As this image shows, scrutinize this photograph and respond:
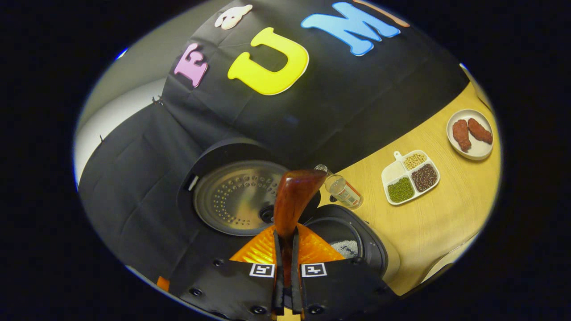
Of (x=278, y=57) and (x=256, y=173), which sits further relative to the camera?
(x=278, y=57)

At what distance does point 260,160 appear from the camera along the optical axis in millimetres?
189

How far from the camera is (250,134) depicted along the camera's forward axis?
677 mm

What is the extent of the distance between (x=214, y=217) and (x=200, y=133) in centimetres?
76.9

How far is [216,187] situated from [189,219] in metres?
0.09

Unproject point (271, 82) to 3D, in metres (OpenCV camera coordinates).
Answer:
(-0.061, -0.364, 0.487)

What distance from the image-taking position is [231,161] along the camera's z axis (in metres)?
0.17

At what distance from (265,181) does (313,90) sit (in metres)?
0.45

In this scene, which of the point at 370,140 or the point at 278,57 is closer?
the point at 278,57

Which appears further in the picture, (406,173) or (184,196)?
(406,173)

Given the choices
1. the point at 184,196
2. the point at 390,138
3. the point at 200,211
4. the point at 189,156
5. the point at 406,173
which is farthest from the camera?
the point at 189,156

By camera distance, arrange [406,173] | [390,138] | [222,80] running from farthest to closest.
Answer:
[222,80], [390,138], [406,173]

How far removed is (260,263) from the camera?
0.206 ft

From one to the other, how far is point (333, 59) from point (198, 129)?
84.4cm

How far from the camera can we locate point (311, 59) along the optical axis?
393 mm

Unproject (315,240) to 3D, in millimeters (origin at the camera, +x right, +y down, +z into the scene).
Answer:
(23, 71, 98)

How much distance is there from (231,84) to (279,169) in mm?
605

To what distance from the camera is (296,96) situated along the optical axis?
0.51 metres

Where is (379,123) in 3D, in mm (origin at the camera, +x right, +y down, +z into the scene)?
(365, -175, 459)

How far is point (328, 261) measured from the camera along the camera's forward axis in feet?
0.23

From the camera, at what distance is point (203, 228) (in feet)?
0.68

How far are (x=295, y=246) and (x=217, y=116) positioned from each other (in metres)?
0.78

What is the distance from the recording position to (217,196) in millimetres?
199
